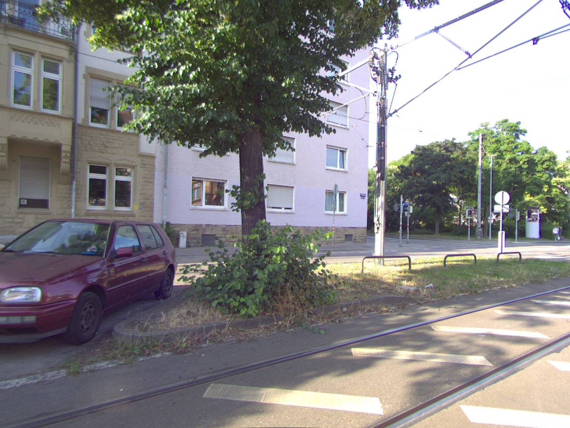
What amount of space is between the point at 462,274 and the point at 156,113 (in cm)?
817

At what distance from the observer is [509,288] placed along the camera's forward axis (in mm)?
8071

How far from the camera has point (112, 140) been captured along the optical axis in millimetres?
15723

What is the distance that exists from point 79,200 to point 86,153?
1996mm

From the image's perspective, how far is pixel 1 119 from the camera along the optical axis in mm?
12616

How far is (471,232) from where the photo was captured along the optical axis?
43.6 metres

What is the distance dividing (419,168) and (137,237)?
4276cm

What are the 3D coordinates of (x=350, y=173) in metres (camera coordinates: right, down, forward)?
(4.56, -2.72, 24.58)

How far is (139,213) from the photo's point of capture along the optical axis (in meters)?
16.4

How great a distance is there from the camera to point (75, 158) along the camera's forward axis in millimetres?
14841

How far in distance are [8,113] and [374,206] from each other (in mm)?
13525

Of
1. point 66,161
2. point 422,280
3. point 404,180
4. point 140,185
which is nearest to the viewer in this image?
point 422,280

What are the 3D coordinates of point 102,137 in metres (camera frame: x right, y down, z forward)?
(-8.06, -3.25, 15.43)

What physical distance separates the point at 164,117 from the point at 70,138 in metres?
12.6

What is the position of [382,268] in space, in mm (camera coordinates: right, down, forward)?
(2697, 1451, 9714)

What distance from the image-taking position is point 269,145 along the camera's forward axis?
7.03 metres

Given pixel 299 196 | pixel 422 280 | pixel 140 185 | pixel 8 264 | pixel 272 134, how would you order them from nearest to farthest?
pixel 8 264 → pixel 272 134 → pixel 422 280 → pixel 140 185 → pixel 299 196

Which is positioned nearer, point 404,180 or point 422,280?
point 422,280

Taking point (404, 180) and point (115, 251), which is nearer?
point (115, 251)

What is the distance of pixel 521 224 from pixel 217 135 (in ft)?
181

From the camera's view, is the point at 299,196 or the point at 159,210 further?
the point at 299,196

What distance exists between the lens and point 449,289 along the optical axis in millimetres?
7318

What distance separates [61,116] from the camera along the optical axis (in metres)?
13.7
